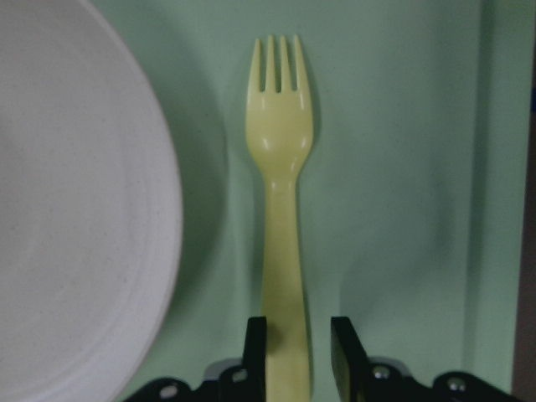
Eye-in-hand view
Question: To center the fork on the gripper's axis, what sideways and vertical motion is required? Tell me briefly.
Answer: Roughly 9 millimetres left and 93 millimetres up.

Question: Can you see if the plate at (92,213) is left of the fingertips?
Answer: yep

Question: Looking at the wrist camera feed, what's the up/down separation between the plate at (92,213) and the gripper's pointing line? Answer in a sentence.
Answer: Nudge it 53 millimetres up.

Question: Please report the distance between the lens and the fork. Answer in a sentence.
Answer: That's 147 millimetres.

